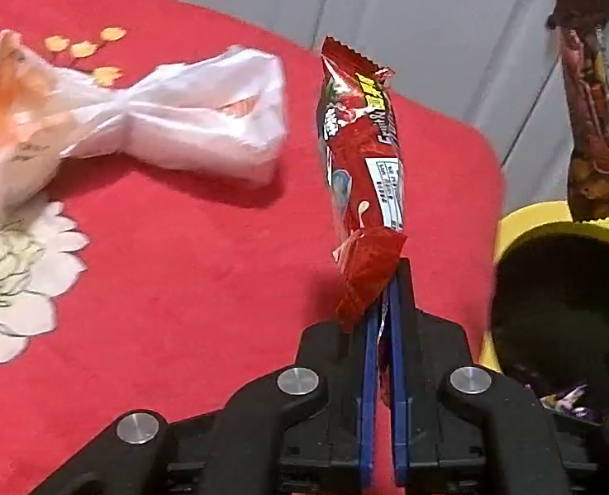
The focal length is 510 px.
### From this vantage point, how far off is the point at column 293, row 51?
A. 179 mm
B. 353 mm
B.

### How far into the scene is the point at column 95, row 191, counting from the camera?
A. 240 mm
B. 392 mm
A.

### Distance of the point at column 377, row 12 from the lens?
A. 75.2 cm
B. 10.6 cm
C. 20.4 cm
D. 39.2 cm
A.

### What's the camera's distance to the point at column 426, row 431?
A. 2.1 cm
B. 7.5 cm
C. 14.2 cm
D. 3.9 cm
B.

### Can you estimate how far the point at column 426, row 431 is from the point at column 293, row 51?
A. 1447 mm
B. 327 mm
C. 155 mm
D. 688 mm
B.

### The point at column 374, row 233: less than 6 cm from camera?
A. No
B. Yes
A.

